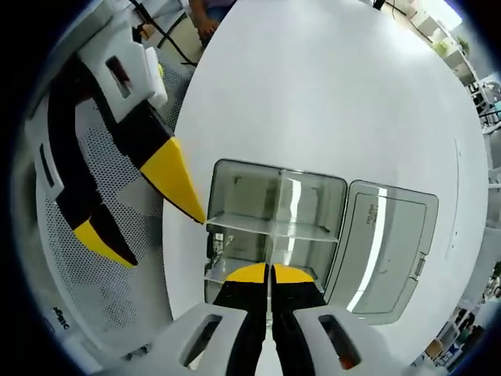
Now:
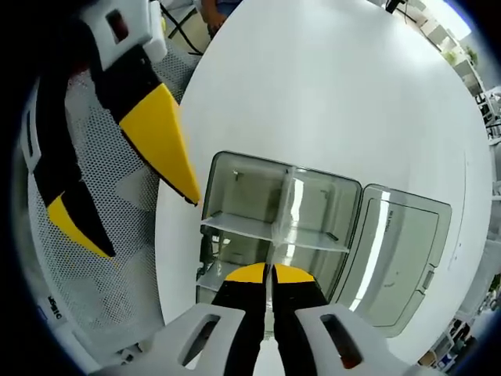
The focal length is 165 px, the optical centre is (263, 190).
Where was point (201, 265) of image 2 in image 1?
[208, 260]
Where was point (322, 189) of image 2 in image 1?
[314, 187]
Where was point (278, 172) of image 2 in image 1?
[272, 174]
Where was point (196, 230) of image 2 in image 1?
[202, 229]
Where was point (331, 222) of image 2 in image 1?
[323, 216]
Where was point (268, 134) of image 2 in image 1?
[261, 139]
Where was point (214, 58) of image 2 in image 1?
[207, 71]
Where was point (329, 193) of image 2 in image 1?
[320, 190]
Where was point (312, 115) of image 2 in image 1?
[301, 119]
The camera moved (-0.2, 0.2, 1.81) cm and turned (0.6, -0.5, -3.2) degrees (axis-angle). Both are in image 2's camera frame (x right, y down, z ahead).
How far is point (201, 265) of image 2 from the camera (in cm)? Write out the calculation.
In image 1: (208, 260)
Lens distortion: too large to triangulate
Estimated depth ~ 11.9 cm
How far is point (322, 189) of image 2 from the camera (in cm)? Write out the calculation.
In image 1: (314, 187)
Lens distortion: small
With the camera's turn undone = (314, 187) rotated by (-0.6, 0.5, 3.2) degrees = (316, 192)
Disparity in x = 316 - 322 = -6 px, too small to triangulate
Estimated depth ~ 15.9 cm
